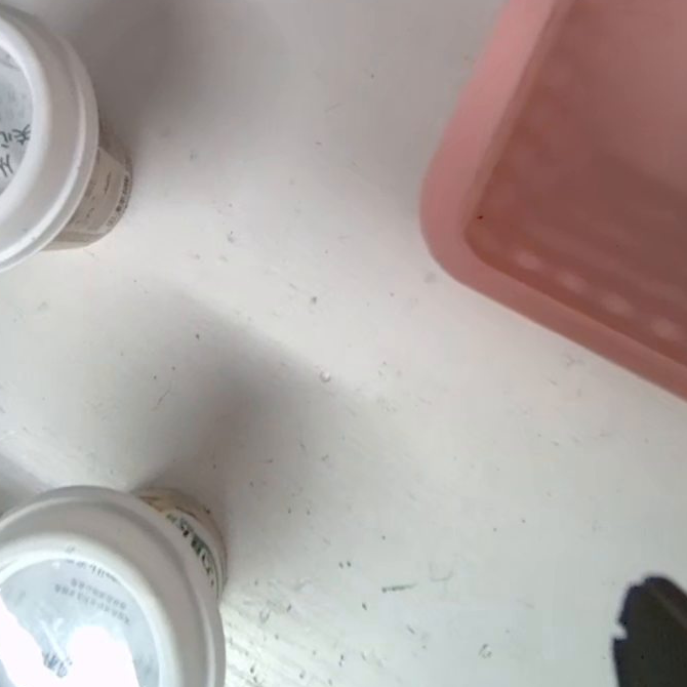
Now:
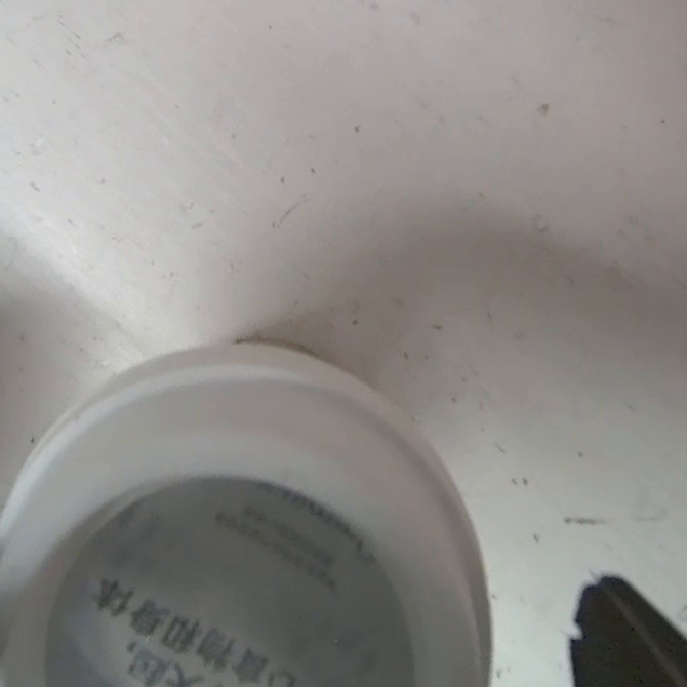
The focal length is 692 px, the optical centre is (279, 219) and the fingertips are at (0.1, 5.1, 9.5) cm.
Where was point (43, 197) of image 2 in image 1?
[8, 416]
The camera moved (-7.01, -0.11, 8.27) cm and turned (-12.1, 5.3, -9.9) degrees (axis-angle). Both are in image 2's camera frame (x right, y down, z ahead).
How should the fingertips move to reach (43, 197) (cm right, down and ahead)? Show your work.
Same point in image 1: (8, 416)
Lens distortion: small
Corrected for the turn = (8, 416) rotated by (12.1, -5.3, 9.9) degrees = (-77, 216)
Shift in x = -77 - 43 = -120 px
Pixels from centre = -77 - 279 = -356 px
Depth = (focal length * move right - pixels from centre * move ahead) / shift = (692 * (-7.01) - (-356) * 8.27) / (-120) = (-4850.92 - (-2944.12)) / (-120) = -1906.8 / (-120) = 15.9 cm
Right of the camera = (x - centre x) * depth / focal length = (43 - 279) * 15.9 / 692 = -5.4 cm
Down from the camera = (y - centre y) * depth / focal length = (197 - 219) * 15.9 / 692 = -0.5 cm
From the fingertips = (right, down, depth) - fingertips = (-5.4, -0.5, 15.9) - (0.1, 5.1, 9.5) = (-5.5, -5.6, 6.4) cm
Between the fingers? no
